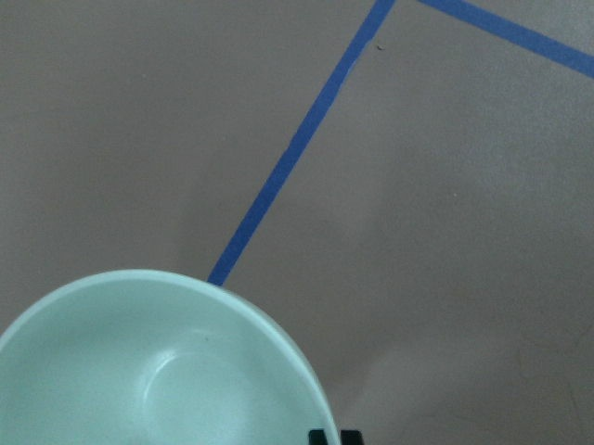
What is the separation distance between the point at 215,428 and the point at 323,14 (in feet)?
0.757

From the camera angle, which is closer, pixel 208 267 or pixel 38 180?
pixel 208 267

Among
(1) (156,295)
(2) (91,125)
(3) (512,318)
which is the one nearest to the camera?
(1) (156,295)

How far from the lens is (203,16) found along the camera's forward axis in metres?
0.269

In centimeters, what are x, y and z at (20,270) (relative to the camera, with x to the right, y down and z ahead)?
(-18.1, 3.2, 28.0)

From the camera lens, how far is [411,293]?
226 millimetres

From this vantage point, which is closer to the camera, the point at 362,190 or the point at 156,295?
the point at 156,295

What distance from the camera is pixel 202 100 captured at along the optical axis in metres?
0.264

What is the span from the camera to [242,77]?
26.0 cm

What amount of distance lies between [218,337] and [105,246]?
0.120 metres

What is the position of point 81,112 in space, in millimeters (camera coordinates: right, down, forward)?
(-142, -72, 282)

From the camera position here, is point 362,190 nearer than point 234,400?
No

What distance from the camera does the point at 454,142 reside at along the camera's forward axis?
0.229 meters

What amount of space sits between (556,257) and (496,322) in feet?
0.144

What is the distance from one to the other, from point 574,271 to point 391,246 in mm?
89

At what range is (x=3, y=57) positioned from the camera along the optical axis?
0.986 ft

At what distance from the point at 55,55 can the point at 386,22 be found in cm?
22.1

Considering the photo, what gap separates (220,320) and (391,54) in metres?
0.171

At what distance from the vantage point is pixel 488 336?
216 mm

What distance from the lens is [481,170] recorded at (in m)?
0.225

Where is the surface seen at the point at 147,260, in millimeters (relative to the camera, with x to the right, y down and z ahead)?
(-91, 24, 260)

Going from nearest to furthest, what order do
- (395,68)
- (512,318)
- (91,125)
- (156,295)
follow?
(156,295)
(512,318)
(395,68)
(91,125)

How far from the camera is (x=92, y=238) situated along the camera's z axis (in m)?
0.271
